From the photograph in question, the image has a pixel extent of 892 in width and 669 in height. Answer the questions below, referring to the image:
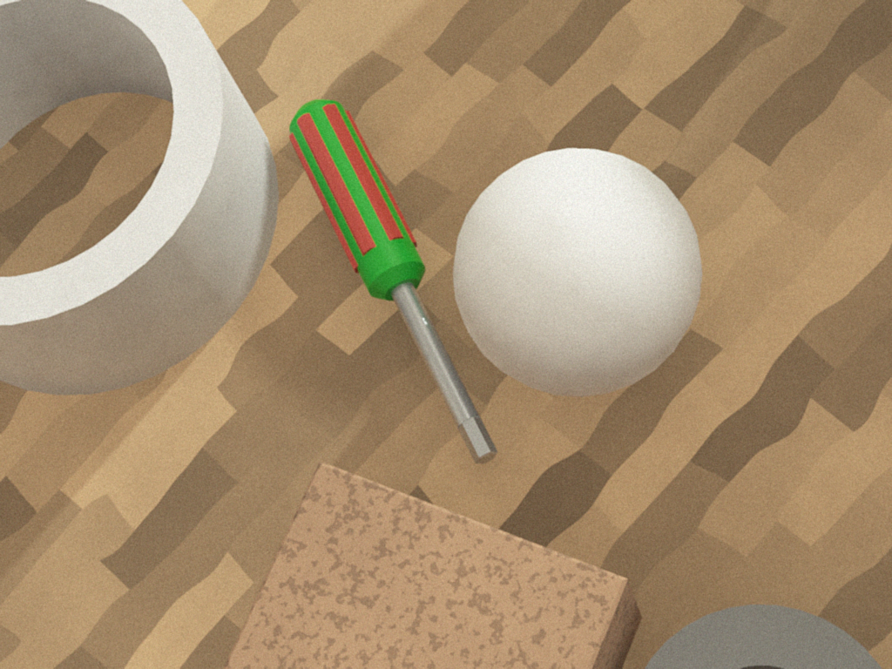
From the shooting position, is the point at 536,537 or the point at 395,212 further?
the point at 395,212

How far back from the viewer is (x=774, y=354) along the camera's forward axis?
40.2 centimetres

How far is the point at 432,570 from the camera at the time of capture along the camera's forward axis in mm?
357

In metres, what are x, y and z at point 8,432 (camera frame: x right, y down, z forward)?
(-0.112, 0.025, 0.432)

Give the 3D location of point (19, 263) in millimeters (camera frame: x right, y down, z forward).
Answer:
(-113, -19, 450)

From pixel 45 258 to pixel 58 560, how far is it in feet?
0.273

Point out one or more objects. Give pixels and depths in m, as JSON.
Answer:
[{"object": "screwdriver", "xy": [379, 245], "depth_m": 0.414}]

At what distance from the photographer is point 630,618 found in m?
0.368

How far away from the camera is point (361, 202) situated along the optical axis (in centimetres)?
41.9

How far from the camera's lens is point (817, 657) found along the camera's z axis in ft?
1.167

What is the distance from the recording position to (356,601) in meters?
0.357

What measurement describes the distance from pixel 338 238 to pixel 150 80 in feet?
0.238

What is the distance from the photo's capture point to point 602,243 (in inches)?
14.18

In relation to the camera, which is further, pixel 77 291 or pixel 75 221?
pixel 75 221

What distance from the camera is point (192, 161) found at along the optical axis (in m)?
0.395

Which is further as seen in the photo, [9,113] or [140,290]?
[9,113]

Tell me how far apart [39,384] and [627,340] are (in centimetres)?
15.5

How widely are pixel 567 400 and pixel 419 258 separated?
51mm
